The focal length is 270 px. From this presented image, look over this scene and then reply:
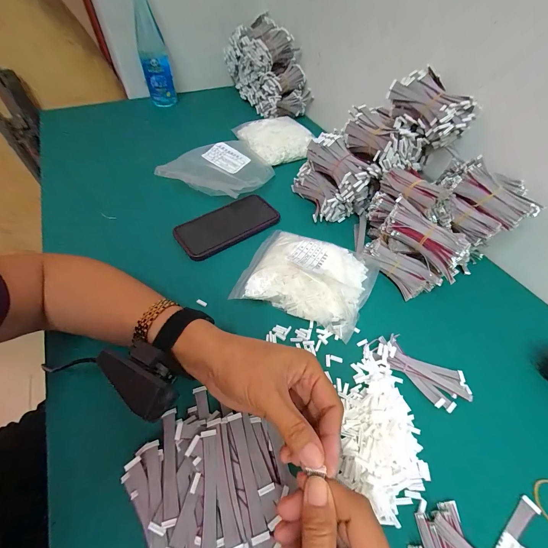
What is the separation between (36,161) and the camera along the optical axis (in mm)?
767

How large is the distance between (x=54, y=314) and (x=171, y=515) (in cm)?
21.4

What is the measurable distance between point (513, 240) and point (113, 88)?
1.009 meters

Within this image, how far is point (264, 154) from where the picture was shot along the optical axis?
0.555 meters

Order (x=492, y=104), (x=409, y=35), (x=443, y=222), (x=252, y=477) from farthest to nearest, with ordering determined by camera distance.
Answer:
1. (x=409, y=35)
2. (x=492, y=104)
3. (x=443, y=222)
4. (x=252, y=477)

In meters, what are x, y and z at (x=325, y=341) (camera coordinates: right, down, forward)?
(0.062, 0.081, 0.324)

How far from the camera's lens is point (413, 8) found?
48.9 cm

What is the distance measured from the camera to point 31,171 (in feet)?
2.537

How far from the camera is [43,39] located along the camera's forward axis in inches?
25.88

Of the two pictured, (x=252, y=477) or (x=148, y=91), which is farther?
(x=148, y=91)

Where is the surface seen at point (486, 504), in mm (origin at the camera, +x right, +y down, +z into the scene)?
(187, 204, 239)

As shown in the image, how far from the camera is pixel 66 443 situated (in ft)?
0.903

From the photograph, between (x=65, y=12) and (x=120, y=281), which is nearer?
(x=120, y=281)

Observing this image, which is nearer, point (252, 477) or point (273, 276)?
point (252, 477)

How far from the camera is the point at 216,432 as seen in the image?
0.236 meters

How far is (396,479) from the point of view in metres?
0.239

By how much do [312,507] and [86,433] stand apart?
25.1cm

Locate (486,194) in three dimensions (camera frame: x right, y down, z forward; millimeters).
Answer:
(265, -99, 338)

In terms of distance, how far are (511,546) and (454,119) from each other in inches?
17.86

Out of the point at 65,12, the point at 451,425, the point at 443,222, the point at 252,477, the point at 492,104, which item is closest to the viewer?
the point at 252,477

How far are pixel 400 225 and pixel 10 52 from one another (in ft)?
3.346

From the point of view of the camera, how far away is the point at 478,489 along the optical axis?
24.6 cm

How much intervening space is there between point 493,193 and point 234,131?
19.96 inches
